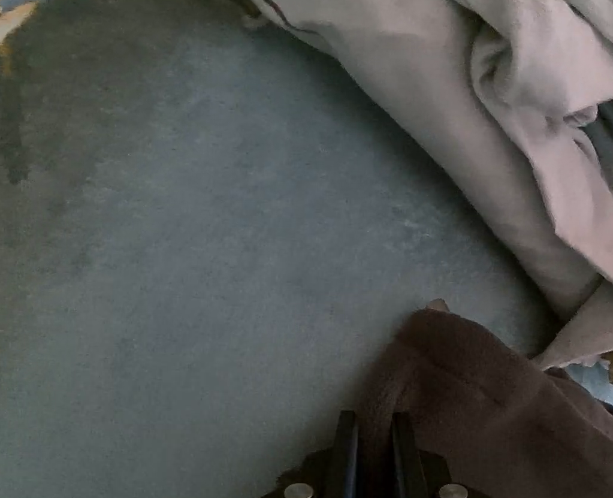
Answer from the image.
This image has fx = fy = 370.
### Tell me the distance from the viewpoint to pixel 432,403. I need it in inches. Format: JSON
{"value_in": 4.5}

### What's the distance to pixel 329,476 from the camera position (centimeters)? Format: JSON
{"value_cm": 7.8}

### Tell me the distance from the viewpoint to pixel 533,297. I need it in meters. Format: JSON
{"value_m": 0.175}

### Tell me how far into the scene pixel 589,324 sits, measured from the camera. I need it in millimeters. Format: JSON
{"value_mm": 139}

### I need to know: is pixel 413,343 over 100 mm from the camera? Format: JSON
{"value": true}

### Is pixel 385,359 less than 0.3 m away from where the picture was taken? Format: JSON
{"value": true}

